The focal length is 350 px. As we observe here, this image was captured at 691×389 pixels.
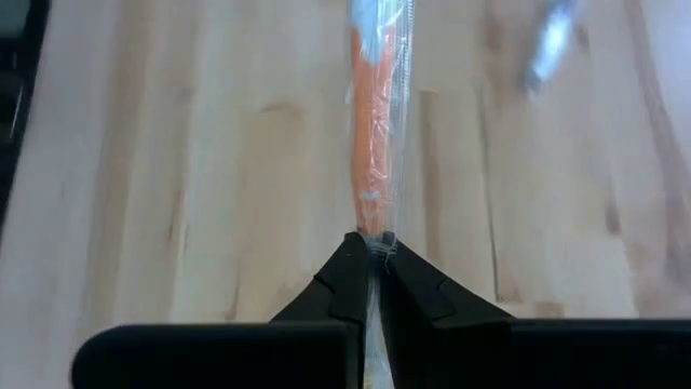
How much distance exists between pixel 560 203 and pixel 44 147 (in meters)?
0.393

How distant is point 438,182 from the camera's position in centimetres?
25.1

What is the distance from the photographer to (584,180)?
0.799 feet

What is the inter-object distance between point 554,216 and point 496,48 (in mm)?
134

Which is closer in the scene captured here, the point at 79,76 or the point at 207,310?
the point at 207,310

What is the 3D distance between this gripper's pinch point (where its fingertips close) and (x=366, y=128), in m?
0.038

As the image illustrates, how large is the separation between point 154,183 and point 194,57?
0.107 meters

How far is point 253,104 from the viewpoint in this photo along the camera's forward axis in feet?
0.899

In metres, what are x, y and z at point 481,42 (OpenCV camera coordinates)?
(0.106, -0.115, 0.272)

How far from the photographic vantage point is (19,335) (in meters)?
0.248

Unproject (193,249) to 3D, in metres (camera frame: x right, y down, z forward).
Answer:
(-0.108, 0.041, 0.253)

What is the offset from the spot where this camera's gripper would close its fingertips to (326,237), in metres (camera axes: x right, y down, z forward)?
(-0.023, 0.013, 0.139)

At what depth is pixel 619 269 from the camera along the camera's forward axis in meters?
0.230

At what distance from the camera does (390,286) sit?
0.270 feet

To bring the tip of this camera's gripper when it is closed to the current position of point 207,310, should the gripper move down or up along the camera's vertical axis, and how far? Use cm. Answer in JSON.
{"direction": "down", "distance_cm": 6.4}

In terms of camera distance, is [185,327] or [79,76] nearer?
[185,327]

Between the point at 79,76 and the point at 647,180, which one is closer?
the point at 647,180

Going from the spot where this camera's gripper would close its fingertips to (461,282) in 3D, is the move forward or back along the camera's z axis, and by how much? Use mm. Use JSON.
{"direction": "forward", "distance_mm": 126}

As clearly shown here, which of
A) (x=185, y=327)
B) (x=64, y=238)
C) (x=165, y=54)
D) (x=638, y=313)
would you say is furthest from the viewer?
(x=165, y=54)

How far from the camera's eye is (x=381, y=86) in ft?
0.326

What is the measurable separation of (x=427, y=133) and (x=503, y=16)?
11.6cm

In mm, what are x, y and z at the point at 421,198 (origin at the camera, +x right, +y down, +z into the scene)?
(55, 5, 249)

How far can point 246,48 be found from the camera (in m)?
0.285

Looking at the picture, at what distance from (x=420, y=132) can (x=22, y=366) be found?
0.326 metres

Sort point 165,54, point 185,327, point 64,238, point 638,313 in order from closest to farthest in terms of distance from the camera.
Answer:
point 185,327, point 638,313, point 64,238, point 165,54

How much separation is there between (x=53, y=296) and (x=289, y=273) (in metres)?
0.174

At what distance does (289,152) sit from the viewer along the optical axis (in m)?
0.263
